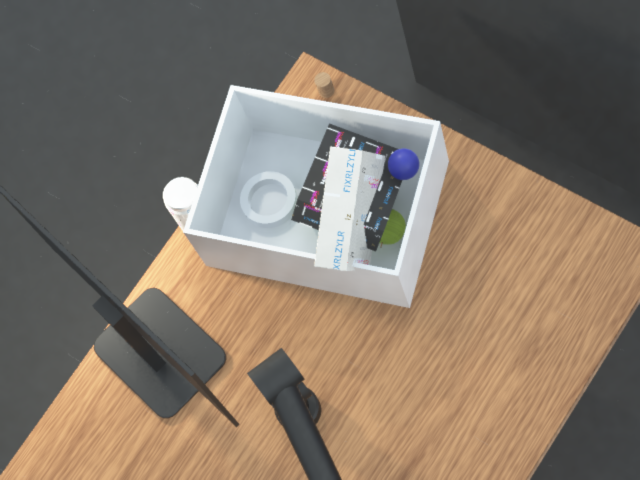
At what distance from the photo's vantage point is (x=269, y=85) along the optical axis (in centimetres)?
366.9

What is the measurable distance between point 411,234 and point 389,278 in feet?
0.287

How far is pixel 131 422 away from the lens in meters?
2.723

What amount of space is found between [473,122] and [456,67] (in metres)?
0.204

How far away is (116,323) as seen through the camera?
2.497 metres

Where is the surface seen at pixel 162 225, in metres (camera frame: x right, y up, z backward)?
(-0.379, 0.035, -3.577)

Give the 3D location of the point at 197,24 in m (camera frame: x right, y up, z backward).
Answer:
(-0.311, 0.547, -3.771)

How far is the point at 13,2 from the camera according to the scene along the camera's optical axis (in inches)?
153.32

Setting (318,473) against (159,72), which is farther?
(159,72)

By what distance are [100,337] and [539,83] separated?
1095 millimetres

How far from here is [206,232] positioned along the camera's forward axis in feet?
8.694

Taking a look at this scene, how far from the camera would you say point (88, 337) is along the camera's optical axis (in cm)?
350.2

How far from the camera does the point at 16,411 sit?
3464mm

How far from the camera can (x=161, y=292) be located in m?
2.798

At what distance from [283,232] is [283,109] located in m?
0.232

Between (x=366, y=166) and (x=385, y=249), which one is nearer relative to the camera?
(x=366, y=166)
